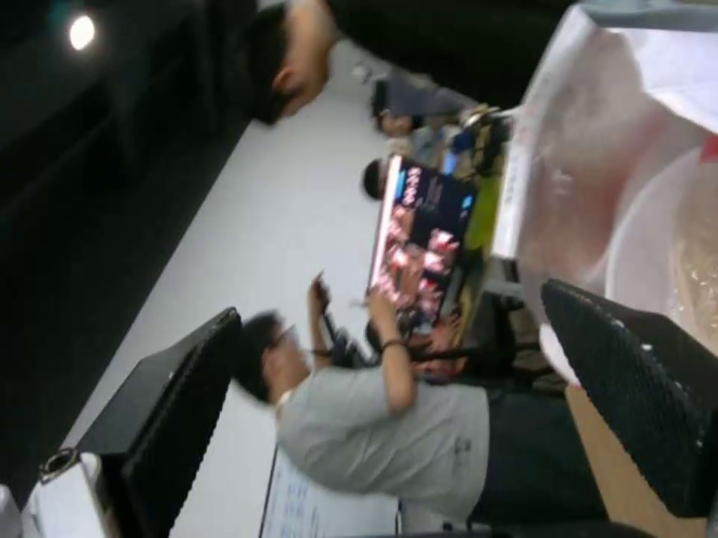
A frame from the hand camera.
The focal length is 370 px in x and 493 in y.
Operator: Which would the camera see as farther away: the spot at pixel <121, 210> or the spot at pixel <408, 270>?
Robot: spot at pixel <121, 210>
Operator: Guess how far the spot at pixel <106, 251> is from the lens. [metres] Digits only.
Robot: 3.52
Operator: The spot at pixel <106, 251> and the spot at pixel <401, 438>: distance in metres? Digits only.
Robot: 3.62
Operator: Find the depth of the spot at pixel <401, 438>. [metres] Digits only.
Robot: 1.04
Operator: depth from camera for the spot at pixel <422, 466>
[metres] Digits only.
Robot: 1.03
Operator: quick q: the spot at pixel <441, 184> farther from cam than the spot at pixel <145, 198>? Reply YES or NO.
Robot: NO
